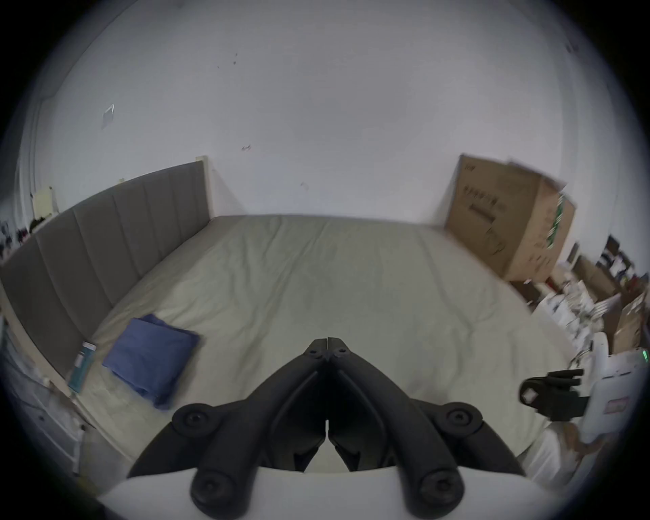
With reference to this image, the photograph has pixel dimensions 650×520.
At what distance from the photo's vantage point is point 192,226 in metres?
0.828

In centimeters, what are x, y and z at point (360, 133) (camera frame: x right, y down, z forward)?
(18.4, -66.9, 86.0)

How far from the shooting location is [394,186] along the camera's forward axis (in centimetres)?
101.2

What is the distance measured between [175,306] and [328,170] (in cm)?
93.2

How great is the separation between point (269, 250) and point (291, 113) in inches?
28.64

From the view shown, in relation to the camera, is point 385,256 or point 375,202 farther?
point 375,202

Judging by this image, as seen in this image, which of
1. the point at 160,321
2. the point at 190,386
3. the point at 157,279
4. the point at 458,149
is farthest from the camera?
the point at 458,149

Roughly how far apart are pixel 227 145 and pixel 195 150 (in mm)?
230

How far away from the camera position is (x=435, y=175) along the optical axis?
96.3 centimetres

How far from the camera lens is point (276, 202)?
1.062 meters

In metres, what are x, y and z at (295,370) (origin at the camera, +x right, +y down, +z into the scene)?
(-0.013, 0.049, 0.076)

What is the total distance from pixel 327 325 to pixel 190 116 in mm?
1325

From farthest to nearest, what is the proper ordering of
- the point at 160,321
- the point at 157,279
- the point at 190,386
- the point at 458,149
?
the point at 458,149 > the point at 157,279 > the point at 160,321 > the point at 190,386

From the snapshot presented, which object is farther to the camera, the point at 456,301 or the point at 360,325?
the point at 456,301

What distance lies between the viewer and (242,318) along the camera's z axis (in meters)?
0.425

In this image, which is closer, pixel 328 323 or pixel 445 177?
pixel 328 323

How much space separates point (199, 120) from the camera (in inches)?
30.00

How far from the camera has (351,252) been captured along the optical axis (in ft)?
2.397

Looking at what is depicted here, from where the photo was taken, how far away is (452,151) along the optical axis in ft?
2.847

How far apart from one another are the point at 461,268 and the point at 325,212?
77.5 cm

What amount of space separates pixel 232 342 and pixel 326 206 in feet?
2.928

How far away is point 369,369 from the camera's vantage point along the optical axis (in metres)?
0.075

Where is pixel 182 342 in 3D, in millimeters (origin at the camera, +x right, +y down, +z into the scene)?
(-326, 186, 336)
